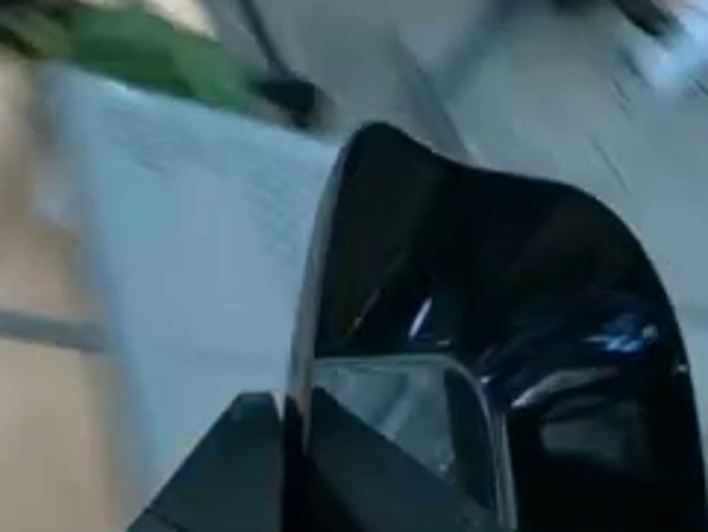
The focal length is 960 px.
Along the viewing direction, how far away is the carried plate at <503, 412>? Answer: approx. 15 cm
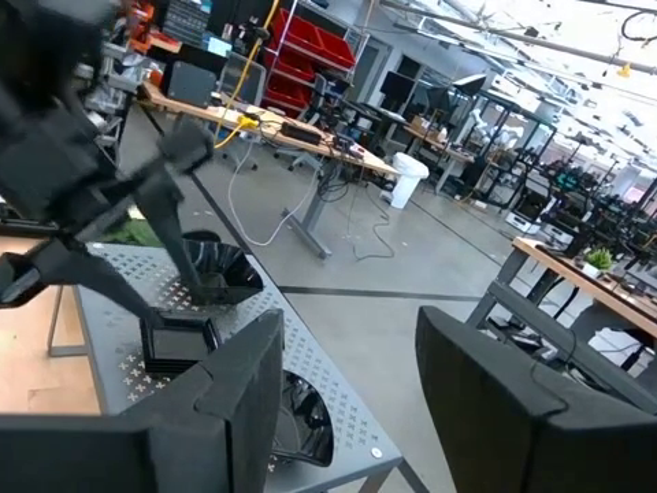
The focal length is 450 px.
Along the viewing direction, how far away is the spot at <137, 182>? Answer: approx. 29 cm
